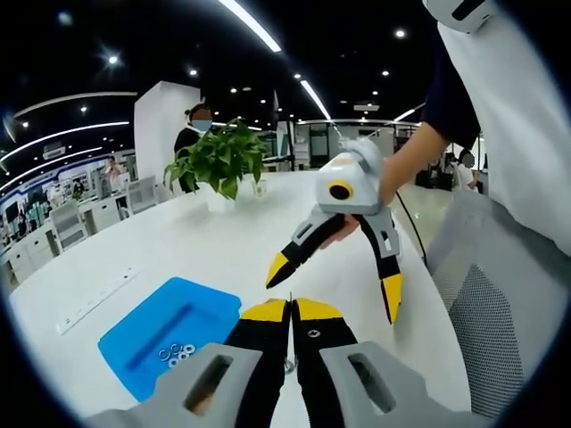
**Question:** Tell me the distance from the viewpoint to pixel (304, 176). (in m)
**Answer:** ~1.374m

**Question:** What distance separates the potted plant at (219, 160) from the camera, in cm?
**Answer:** ~55.9cm

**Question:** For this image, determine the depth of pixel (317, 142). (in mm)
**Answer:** ~5271mm

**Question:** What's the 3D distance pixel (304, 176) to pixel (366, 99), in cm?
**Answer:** ~485.8cm

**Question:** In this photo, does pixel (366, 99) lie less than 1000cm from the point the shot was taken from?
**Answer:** yes

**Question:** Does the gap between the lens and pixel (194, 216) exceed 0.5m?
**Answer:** yes

